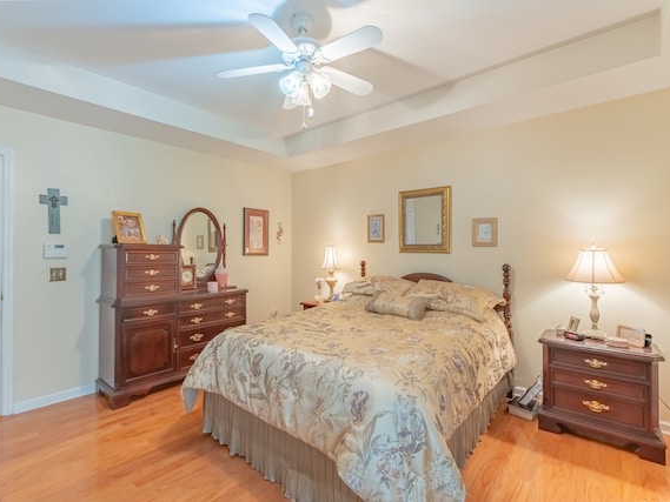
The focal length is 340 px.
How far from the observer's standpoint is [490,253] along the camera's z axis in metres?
3.29

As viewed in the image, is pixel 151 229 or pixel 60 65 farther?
pixel 151 229

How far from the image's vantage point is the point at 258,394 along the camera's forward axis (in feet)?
6.45

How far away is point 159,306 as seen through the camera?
3106 mm

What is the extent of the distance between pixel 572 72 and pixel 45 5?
128 inches

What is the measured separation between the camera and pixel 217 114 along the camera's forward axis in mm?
3399

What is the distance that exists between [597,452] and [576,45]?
2671 mm

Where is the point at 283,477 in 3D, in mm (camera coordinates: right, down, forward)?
(-294, 1277, 1929)

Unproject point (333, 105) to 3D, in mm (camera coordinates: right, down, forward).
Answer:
(-15, -1363, 3218)

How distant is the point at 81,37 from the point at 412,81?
2.33 meters

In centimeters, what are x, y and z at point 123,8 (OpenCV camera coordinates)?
(-120, -137, 190)

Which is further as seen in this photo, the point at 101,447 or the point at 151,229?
the point at 151,229

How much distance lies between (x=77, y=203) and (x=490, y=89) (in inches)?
142

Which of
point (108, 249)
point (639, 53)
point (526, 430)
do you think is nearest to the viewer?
point (639, 53)

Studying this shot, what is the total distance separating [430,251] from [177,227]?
8.96 feet

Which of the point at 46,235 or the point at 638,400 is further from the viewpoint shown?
the point at 46,235

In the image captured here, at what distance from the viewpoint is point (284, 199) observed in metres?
4.91

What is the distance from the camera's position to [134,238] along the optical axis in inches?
126

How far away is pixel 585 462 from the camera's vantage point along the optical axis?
7.16ft

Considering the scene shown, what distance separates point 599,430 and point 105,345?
3916 millimetres

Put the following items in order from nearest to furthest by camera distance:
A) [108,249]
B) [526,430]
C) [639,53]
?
1. [639,53]
2. [526,430]
3. [108,249]

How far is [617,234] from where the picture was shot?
270cm

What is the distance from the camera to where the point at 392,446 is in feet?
4.76
